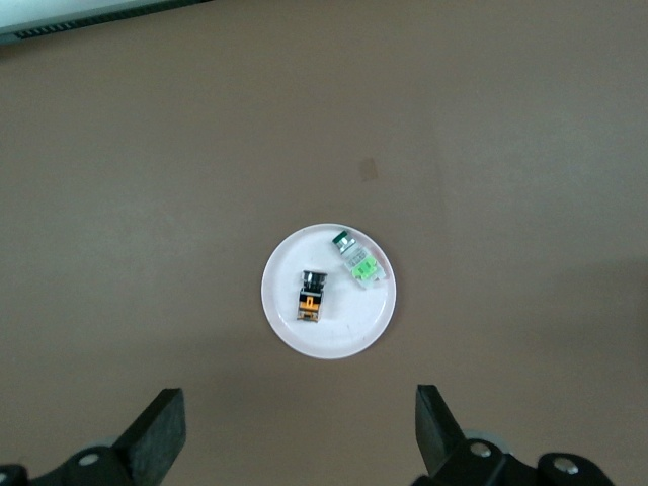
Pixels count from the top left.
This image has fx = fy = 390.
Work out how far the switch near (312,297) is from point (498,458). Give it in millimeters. Around 430mm, point to point.
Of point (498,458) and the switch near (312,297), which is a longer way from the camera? The switch near (312,297) is the farther one.
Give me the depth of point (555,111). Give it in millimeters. Looks like 522mm.
